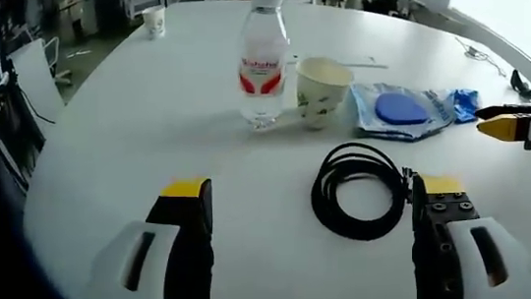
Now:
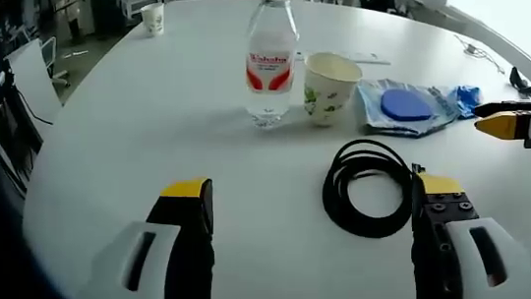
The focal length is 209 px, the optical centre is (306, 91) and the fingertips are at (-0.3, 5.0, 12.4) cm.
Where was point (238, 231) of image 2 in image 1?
[235, 232]
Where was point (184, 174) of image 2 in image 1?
[182, 174]
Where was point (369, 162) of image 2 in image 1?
[359, 165]
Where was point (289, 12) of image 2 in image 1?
[280, 18]
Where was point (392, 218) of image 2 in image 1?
[382, 221]
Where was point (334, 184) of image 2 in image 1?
[323, 187]
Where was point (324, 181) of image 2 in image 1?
[313, 184]
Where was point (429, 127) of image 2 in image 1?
[423, 131]
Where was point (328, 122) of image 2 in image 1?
[321, 125]
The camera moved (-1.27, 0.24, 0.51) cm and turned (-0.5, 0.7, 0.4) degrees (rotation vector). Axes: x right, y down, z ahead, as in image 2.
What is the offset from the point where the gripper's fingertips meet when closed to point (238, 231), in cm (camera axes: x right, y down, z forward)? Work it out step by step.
In image 1: (235, 232)
Lens distortion: too large to triangulate
Estimated depth ≈ 15.1 cm
Right of the camera ≈ -6.2 cm
Down from the camera ≈ 12.7 cm
From the fingertips = (right, down, depth) − fingertips = (-6.2, 12.7, 15.1) − (-0.3, 5.0, 12.4) = (-5.9, 7.7, 2.7) cm
Would the fingertips close on that exact spot? no
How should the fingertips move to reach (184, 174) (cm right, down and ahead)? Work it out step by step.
In image 1: (182, 174)
Lens distortion: too large to triangulate
Estimated depth ≈ 18.4 cm
Right of the camera ≈ -13.2 cm
Down from the camera ≈ 8.9 cm
From the fingertips = (right, down, depth) − fingertips = (-13.2, 8.9, 18.4) − (-0.3, 5.0, 12.4) = (-12.9, 3.9, 6.0) cm
Would the fingertips close on that exact spot? no
